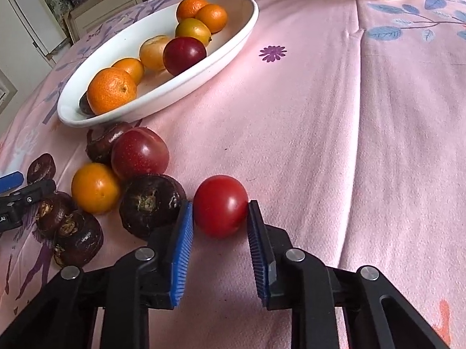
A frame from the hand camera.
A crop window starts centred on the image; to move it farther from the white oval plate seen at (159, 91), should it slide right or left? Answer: Right
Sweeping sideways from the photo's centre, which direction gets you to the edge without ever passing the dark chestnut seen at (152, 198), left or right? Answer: Right
